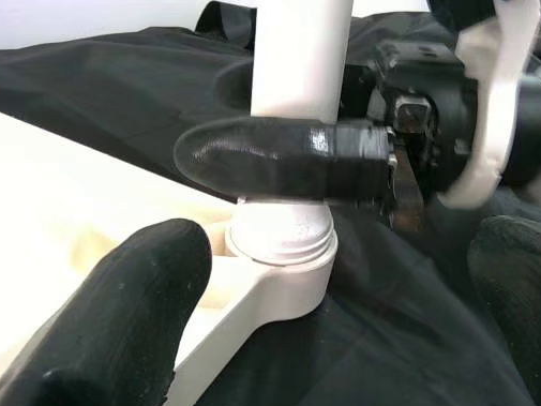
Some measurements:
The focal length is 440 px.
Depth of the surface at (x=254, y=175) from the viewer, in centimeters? 15.1
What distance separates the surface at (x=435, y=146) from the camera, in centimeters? 15.2
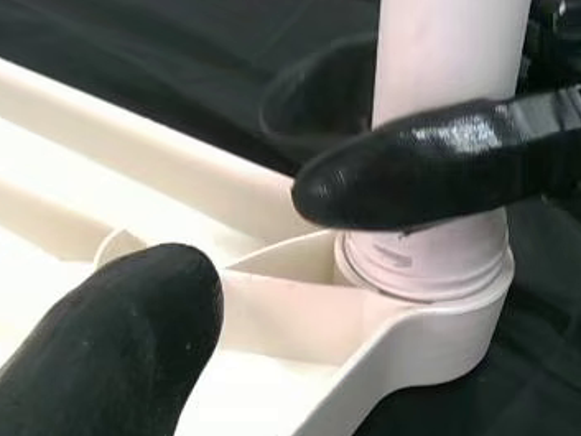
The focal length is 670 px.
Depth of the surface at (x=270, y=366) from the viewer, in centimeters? 20.8
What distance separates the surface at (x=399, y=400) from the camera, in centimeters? 21.0
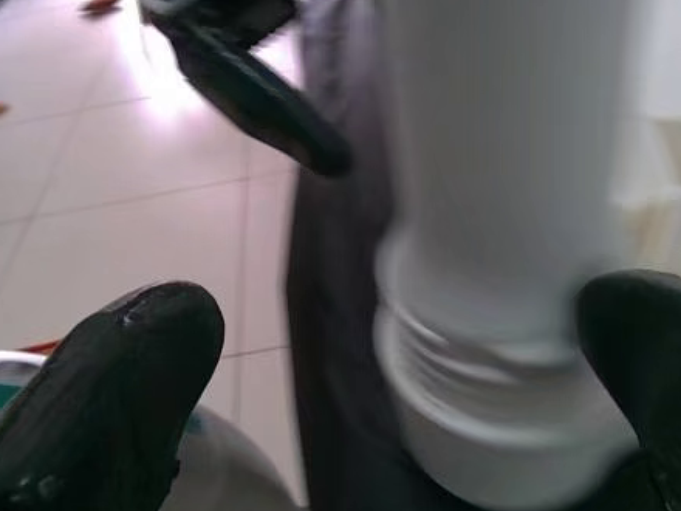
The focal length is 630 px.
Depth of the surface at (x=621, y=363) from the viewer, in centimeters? 8.9
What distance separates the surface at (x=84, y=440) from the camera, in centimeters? 6.4
